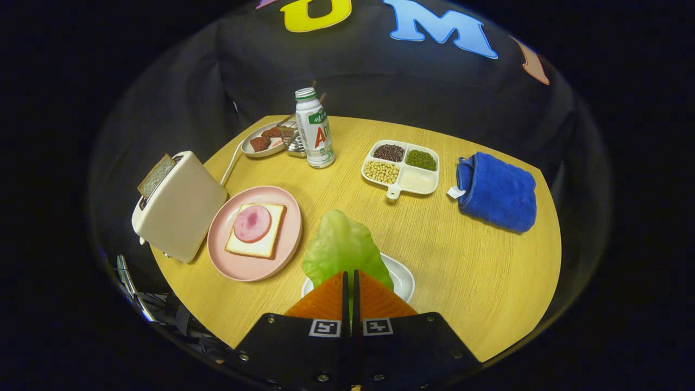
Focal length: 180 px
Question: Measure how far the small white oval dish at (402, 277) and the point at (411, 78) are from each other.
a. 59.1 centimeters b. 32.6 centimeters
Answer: a

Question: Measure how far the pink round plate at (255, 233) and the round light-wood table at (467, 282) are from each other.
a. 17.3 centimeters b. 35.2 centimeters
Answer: b

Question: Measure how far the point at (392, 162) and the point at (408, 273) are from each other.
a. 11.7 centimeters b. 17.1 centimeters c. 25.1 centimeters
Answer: c

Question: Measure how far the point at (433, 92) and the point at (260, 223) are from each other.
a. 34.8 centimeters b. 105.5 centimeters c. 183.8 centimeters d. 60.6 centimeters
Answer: d

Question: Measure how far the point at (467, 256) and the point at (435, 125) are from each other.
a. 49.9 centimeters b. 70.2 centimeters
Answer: a

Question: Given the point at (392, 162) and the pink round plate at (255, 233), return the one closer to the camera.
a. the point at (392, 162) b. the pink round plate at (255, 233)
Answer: b

